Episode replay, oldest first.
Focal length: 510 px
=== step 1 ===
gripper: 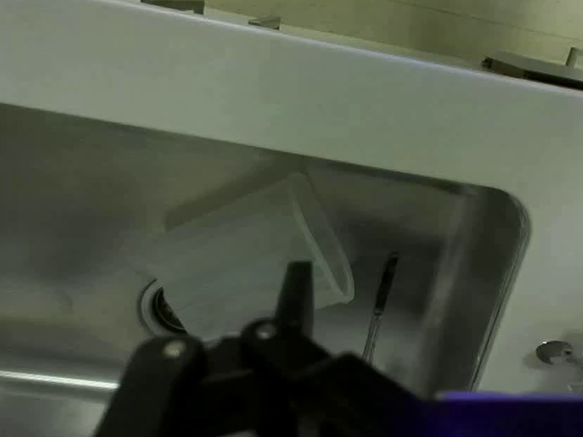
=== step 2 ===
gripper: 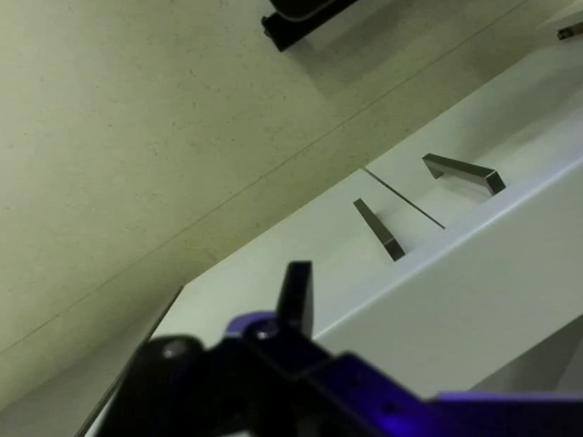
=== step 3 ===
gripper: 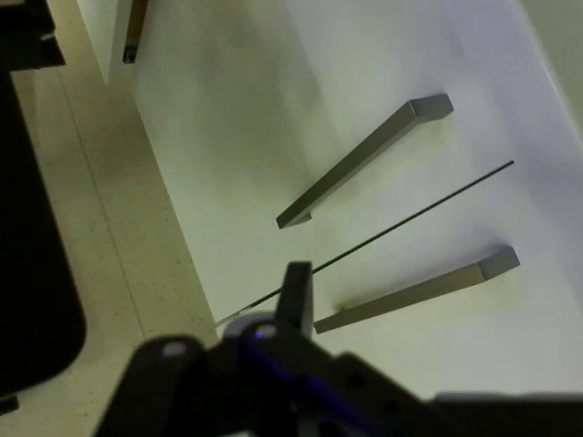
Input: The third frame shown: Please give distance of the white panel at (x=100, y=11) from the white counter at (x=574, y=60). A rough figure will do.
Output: Looks like 868 mm.
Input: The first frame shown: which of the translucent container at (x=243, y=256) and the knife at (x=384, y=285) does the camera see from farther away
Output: The knife, by depth.
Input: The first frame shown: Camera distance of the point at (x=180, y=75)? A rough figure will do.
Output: Roughly 459 mm from the viewpoint.
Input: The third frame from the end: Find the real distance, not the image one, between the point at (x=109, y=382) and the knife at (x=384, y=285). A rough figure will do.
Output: ~433 mm
